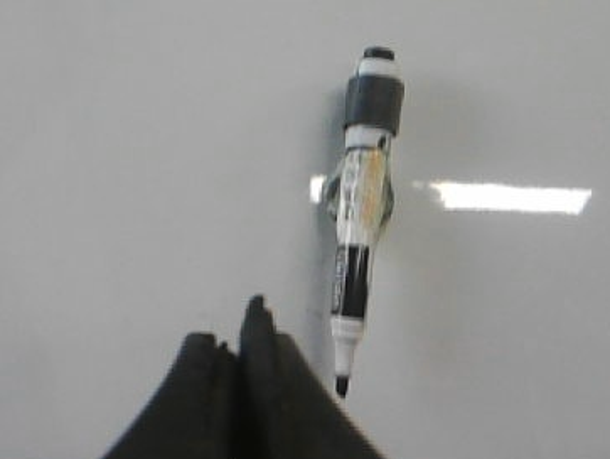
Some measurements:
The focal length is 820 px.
(1) What's the range from the camera to the spot at pixel column 445, row 329 (cm)? Tell me briefly.
Solution: That's 36.0 cm.
(2) The spot at pixel column 445, row 329 to the spot at pixel column 455, row 169, how far (cm)? Tell me briefly.
Solution: It comes to 6.9 cm.
(3) Straight-line distance, the spot at pixel column 292, row 95 to the spot at pixel column 80, row 456 (cm)? Tell me briefly.
Solution: Approximately 18.0 cm.
(4) What is the distance between the camera and the spot at pixel column 80, row 456 (cm)? Tell me briefly.
Solution: Its depth is about 35.1 cm.
(5) Looking at this photo, what's the depth of the spot at pixel column 455, row 169 (cm)? Tell me briefly.
Solution: 36.3 cm.
(6) How far apart, point to point, are the spot at pixel column 369, row 410 and the spot at pixel column 110, row 240 (cm)? Tell me briefly.
Solution: Around 13.3 cm, point to point.
